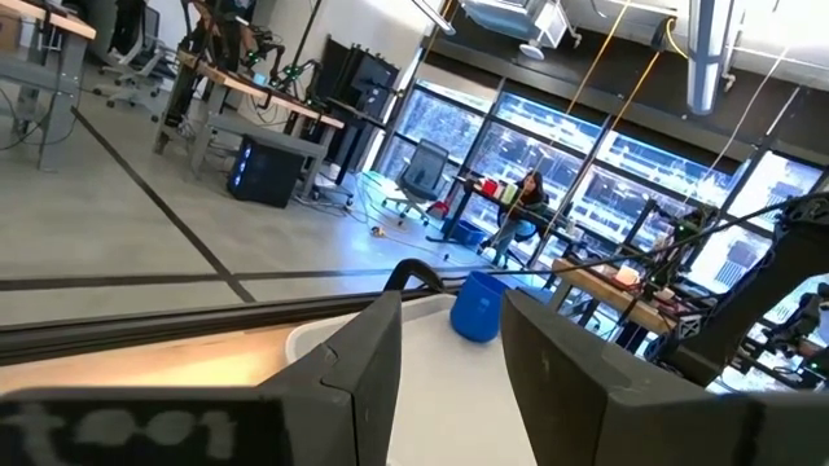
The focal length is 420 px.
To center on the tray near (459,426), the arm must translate right.
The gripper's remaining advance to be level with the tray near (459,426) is 10 in.
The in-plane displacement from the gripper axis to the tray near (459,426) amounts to 1 in right and 11 in down.
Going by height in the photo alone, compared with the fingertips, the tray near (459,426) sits lower.
